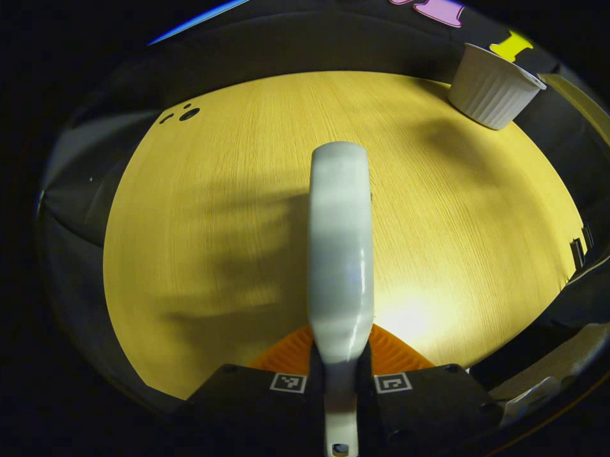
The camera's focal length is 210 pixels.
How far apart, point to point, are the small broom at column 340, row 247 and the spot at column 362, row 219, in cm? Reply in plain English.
Going straight from the small broom at column 340, row 247 to the spot at column 362, row 219 covers 2.3 cm.
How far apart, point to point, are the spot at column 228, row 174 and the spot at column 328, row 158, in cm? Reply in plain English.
Going straight from the spot at column 228, row 174 to the spot at column 328, row 158 covers 15.6 cm.
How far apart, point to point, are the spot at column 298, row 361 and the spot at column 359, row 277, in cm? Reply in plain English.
Going straight from the spot at column 298, row 361 to the spot at column 359, row 277 covers 6.5 cm.
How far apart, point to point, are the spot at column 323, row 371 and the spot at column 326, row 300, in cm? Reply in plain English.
Going straight from the spot at column 323, row 371 to the spot at column 326, row 300 covers 5.4 cm.
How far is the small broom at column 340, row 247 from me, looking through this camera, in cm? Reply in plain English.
From where the picture was taken, the small broom at column 340, row 247 is about 10.6 cm away.
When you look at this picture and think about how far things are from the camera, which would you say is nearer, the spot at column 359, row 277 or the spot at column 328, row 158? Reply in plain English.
The nearer to the camera, of the spot at column 359, row 277 and the spot at column 328, row 158, is the spot at column 359, row 277.
